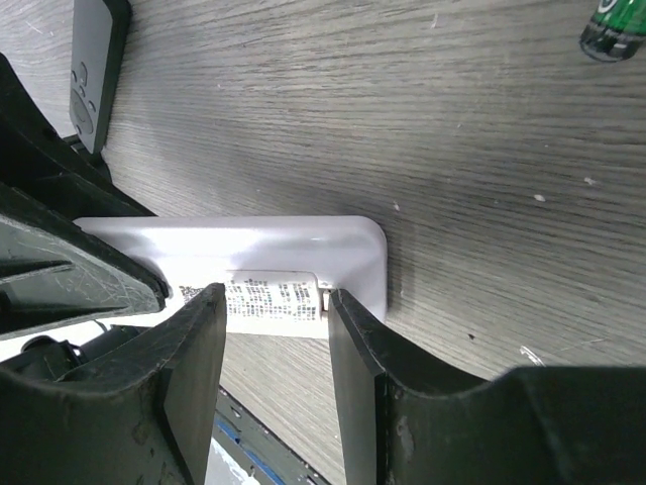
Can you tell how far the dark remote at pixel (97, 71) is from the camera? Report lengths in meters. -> 0.247 meters
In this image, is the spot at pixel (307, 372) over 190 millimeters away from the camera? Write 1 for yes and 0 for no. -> 1
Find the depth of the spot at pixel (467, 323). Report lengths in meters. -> 0.146 meters
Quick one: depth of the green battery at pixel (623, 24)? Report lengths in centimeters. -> 8.2 centimeters
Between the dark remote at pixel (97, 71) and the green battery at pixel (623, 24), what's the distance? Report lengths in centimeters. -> 25.7 centimeters
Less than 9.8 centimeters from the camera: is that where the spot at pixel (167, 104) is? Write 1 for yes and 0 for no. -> 0
